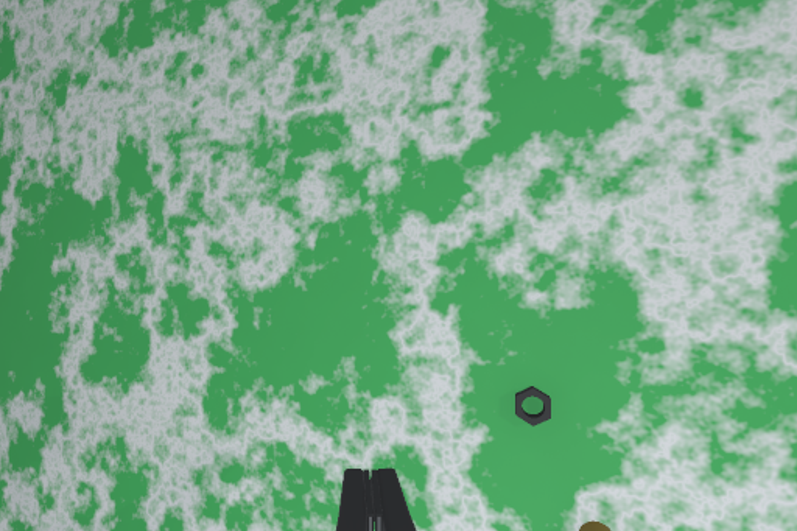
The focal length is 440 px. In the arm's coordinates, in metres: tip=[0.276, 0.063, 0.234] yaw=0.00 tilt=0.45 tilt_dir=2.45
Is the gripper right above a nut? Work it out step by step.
Nut: pixel (528, 416)
Where the gripper would land: (429, 405)
Offset right in the image ≈ 0.059 m
Offset up in the image ≈ -0.001 m
Image right, in the arm's axes = (cos(yaw), sin(yaw)) = (cos(0.00), sin(0.00)) = (1.000, 0.000)
Image up, in the arm's axes = (-sin(yaw), cos(yaw)) = (0.000, 1.000)
Move = offset right * image right + offset up * image up = 0.059 * (1.000, 0.000) + (-0.001) * (0.000, 1.000) = (0.059, -0.001) m
Goal = tip + move = (0.276, 0.063) + (0.059, -0.001) = (0.335, 0.062) m
Length of the move = sqrt(0.059^2 + (-0.001)^2) = 0.059 m
Lined up (within 0.02 m)? 0.059 >= 0.02, so no
